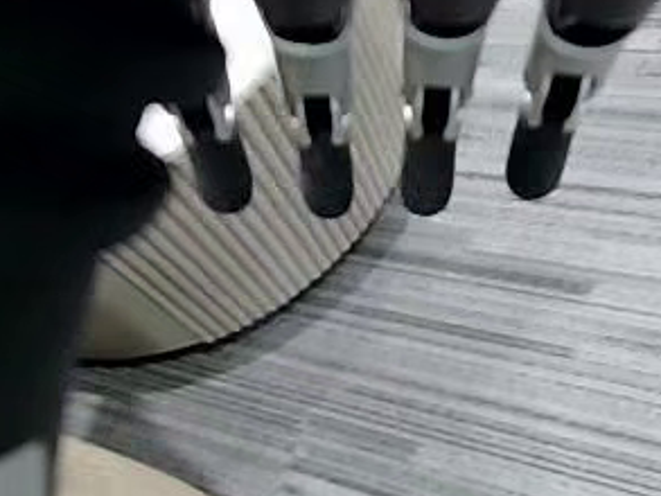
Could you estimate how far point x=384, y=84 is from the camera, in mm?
~635 millimetres
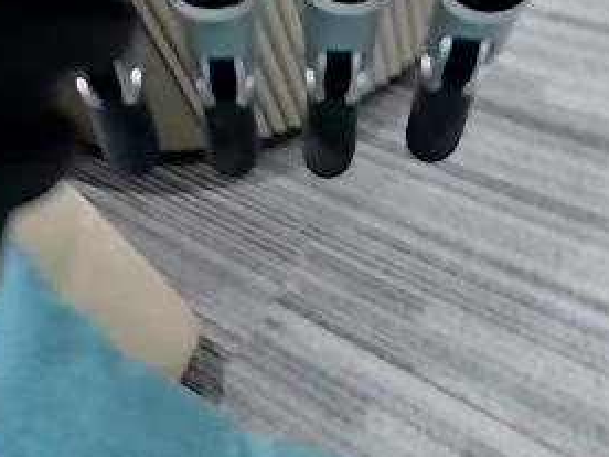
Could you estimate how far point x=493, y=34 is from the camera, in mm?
~132 millimetres
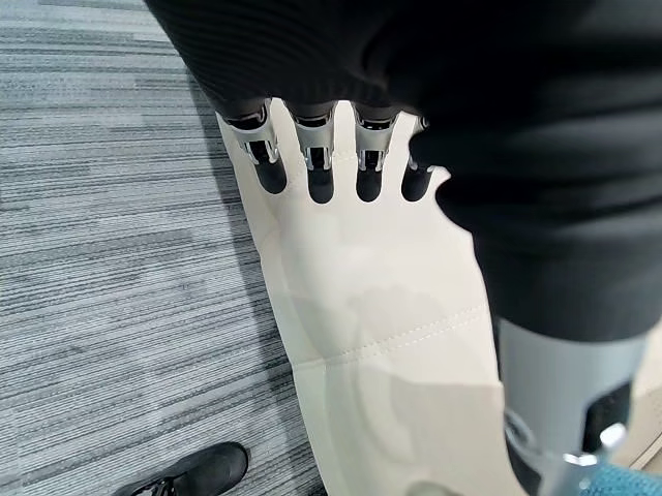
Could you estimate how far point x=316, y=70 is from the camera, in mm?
~71 millimetres
